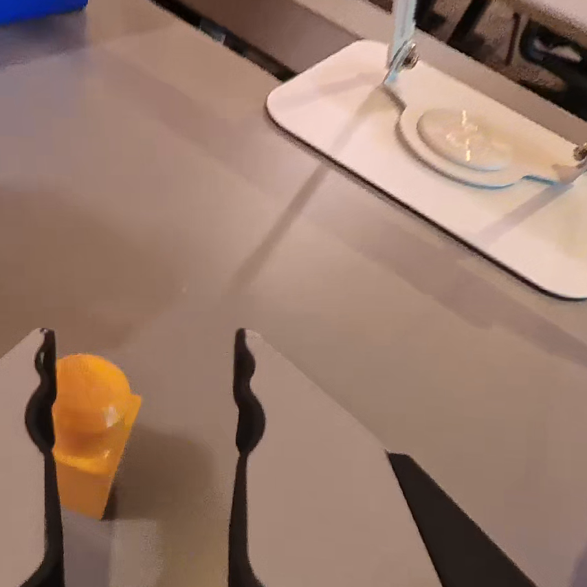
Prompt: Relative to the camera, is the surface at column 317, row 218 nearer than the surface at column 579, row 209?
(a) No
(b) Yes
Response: b

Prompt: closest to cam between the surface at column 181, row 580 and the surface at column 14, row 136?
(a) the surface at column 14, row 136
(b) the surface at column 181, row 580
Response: b

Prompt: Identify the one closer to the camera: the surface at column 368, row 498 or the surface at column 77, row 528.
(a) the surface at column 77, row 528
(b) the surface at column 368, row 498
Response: b

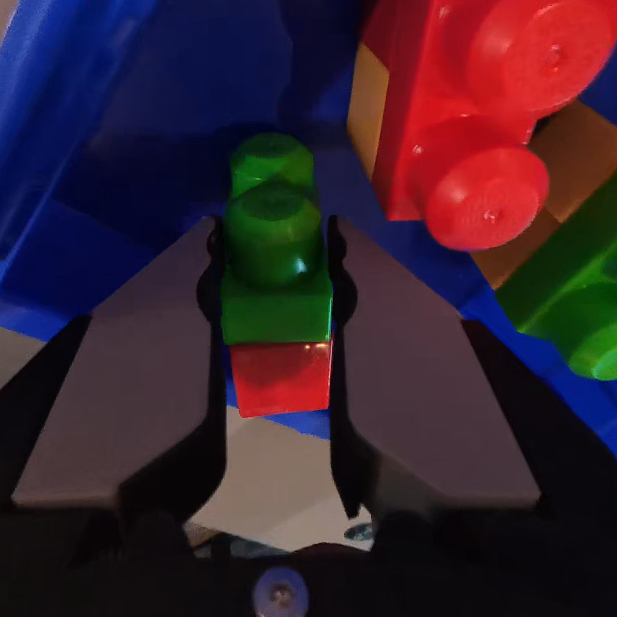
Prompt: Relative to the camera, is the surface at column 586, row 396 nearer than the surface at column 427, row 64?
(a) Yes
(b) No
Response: b

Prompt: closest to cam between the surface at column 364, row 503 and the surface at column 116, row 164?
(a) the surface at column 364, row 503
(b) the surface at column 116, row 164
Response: a

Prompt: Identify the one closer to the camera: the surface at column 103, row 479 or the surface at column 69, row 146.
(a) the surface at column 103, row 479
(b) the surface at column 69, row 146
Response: a

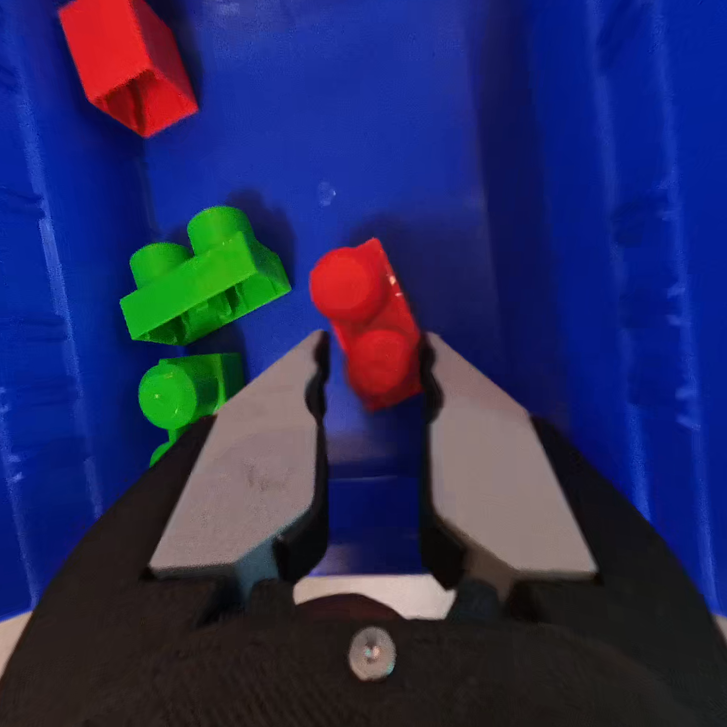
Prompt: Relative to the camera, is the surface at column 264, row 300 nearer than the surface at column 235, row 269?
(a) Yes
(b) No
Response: b

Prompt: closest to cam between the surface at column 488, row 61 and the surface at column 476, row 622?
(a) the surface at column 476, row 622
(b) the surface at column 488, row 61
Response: a

